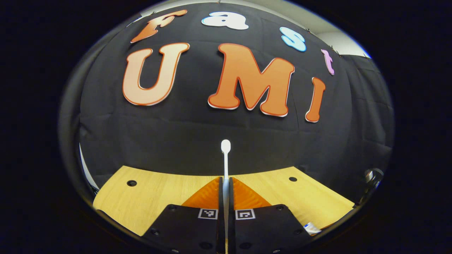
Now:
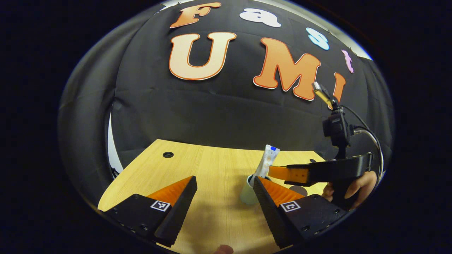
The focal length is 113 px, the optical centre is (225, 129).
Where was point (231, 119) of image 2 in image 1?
[188, 146]
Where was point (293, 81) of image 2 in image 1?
[259, 95]
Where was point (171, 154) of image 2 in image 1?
[135, 182]
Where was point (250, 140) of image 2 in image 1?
[217, 165]
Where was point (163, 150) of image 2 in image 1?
[127, 178]
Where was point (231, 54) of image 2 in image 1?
[184, 69]
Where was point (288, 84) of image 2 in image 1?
[253, 100]
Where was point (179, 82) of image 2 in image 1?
[133, 107]
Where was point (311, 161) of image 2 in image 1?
[291, 179]
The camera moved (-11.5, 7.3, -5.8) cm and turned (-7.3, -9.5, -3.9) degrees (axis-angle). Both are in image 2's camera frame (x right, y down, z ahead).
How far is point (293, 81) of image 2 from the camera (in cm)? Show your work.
Same point in image 1: (259, 95)
Lens distortion: too large to triangulate
Estimated depth ≈ 45.5 cm
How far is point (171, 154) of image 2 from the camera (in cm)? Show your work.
Same point in image 1: (135, 182)
Lens distortion: too large to triangulate
Estimated depth ≈ 48.9 cm
